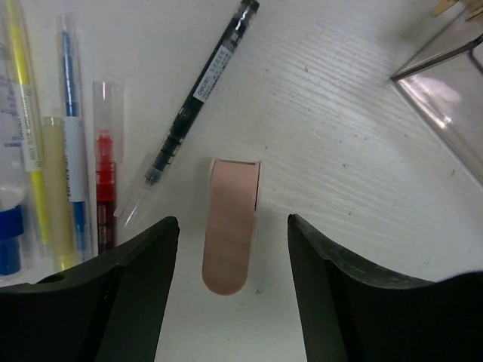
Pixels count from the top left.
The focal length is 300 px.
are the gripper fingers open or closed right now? they're open, with a gap between them.
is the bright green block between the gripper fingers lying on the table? there's a block-like object there, but it's brownish-pink rather than bright green.
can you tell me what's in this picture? two dark gripper fingers are over a pale surface with a brownish oblong object between them, several pens and markers to the left, and part of a clear container at the upper right.
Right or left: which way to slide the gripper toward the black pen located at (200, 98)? That's left.
